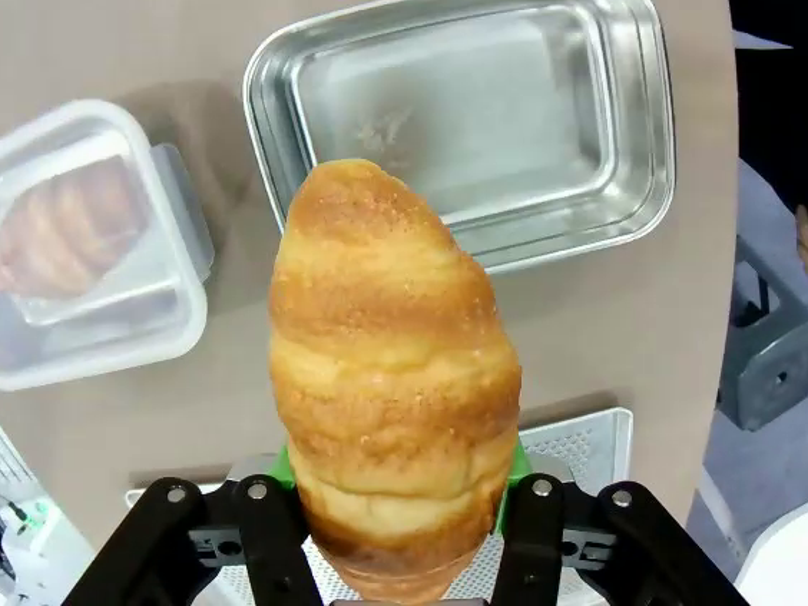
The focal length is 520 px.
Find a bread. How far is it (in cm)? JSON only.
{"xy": [391, 391], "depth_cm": 9.0}
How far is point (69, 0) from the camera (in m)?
0.218
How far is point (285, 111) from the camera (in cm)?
24.3
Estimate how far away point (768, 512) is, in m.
1.847
